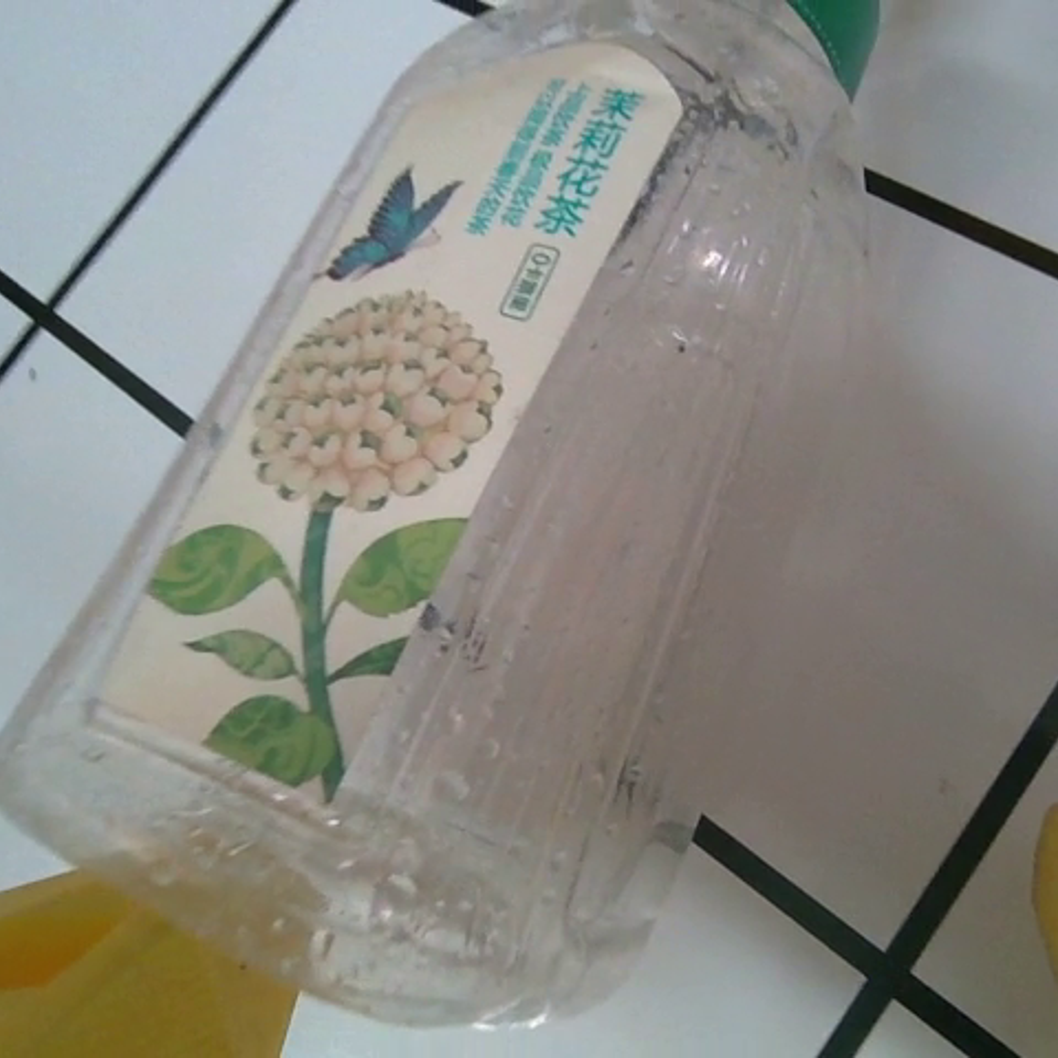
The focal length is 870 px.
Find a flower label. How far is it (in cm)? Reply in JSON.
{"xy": [296, 574], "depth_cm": 7.3}
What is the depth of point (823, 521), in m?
0.131
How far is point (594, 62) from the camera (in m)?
0.086
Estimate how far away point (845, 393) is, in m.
0.135
